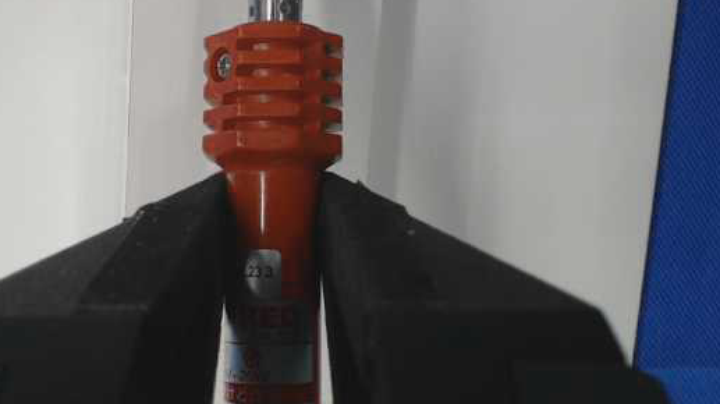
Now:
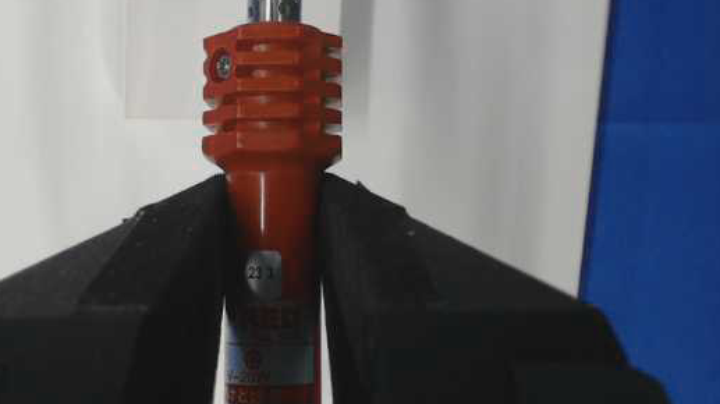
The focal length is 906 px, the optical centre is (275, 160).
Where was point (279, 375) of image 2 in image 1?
moved
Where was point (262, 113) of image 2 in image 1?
moved
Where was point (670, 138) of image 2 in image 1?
[708, 382]
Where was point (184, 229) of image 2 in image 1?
on the gripper
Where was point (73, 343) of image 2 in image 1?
on the gripper
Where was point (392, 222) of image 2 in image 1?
on the gripper
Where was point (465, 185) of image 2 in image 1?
out of view
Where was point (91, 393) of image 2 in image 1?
on the gripper
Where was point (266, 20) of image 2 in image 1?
on the gripper
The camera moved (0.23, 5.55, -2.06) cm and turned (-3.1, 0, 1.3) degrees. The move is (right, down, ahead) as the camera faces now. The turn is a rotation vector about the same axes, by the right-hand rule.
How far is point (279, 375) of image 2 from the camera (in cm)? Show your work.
Match in image 1: it moved, so can't triangulate
Estimated depth: about 14.6 cm
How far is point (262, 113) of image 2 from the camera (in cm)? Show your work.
Match in image 1: it moved, so can't triangulate
Estimated depth: about 14.6 cm
